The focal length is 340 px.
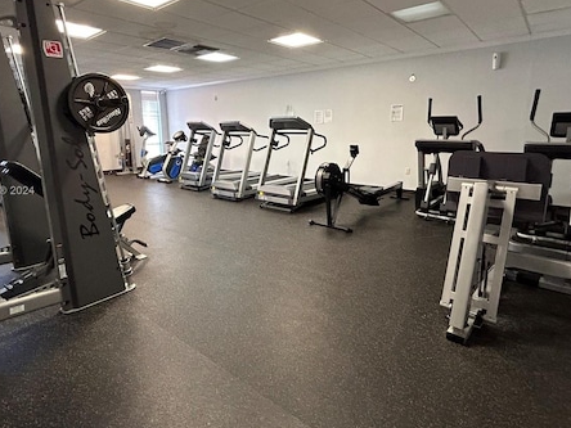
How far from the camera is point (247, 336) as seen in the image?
218 cm

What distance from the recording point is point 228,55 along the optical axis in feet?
19.2

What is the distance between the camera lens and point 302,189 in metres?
5.78

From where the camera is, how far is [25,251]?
3089mm

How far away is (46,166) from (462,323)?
284 centimetres

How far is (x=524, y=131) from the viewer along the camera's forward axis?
5199 mm

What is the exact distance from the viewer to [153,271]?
10.3ft

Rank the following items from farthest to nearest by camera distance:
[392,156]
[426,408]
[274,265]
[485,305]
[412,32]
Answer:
[392,156], [412,32], [274,265], [485,305], [426,408]

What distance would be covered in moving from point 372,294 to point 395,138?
4.57 meters

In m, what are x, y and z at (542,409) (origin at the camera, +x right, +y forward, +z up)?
(1.18, 1.63, -0.89)

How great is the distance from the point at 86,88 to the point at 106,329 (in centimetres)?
162

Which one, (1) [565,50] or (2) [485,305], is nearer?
(2) [485,305]

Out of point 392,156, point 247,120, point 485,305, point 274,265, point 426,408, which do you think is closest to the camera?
point 426,408

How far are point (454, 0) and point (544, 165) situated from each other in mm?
2314

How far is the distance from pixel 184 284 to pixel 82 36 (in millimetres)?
4104

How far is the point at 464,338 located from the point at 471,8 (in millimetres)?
3511

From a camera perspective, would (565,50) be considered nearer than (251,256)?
No

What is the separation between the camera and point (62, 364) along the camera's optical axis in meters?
1.94

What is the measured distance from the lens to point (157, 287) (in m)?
2.83

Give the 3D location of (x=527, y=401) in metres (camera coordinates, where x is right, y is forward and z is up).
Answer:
(1.14, 1.67, -0.88)

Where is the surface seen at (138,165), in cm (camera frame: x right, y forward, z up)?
(-454, 1024, 154)

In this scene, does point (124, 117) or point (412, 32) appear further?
point (412, 32)

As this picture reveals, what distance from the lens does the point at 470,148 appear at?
173 inches
